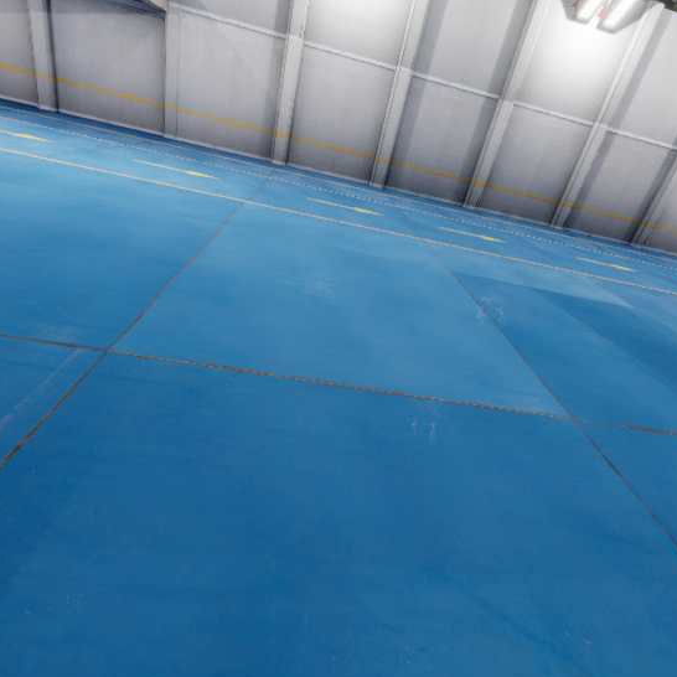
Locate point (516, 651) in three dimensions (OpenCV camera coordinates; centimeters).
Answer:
(81, 141, 185)

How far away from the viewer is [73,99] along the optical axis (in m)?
13.9

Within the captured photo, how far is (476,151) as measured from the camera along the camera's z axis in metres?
14.9

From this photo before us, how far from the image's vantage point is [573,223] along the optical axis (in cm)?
1645

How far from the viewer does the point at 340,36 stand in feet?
42.6

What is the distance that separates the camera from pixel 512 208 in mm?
16059

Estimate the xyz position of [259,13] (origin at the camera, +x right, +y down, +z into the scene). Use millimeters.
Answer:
(-2586, -10800, 12637)

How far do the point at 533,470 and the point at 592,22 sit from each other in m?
17.3

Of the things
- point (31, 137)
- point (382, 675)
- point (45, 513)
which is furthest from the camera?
point (31, 137)

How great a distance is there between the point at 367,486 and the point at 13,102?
18441 millimetres

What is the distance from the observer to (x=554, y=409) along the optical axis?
370 cm

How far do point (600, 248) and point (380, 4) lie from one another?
453 inches

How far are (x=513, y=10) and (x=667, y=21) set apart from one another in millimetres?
5657

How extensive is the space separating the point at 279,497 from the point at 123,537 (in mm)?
756

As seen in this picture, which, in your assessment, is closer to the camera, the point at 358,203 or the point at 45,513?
the point at 45,513

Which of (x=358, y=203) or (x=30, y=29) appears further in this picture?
(x=30, y=29)

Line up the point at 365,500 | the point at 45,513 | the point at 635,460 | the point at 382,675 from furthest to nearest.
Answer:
the point at 635,460 → the point at 365,500 → the point at 45,513 → the point at 382,675

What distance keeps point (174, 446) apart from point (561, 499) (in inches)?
101

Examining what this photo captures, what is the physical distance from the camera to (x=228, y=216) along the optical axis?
7.07 meters

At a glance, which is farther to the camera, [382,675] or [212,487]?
[212,487]

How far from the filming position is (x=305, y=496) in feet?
7.66

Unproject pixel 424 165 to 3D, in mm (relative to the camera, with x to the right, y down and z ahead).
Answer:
(3423, -6853, 15128)

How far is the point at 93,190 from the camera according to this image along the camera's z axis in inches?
263
